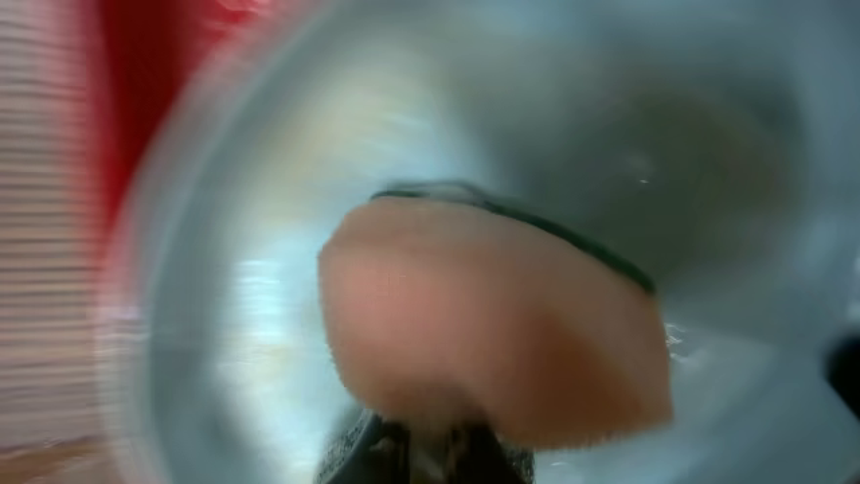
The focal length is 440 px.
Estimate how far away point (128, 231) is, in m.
0.084
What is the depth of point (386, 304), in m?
0.077
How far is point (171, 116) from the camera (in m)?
0.076
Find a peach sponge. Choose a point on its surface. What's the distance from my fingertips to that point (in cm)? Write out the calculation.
Where the fingertips would meet: pixel (426, 397), depth ~ 9.5 cm
Peach sponge: pixel (497, 338), depth ~ 8.0 cm
Forward = object depth - fingertip depth = 8.0 - 9.5 = -1.5 cm
Right of the fingertips ~ 1.3 cm
Down from the fingertips ~ -1.6 cm
Distance = sqrt(forward**2 + right**2 + down**2) = sqrt((-1.5)**2 + 1.3**2 + (-1.6)**2) = 2.5 cm
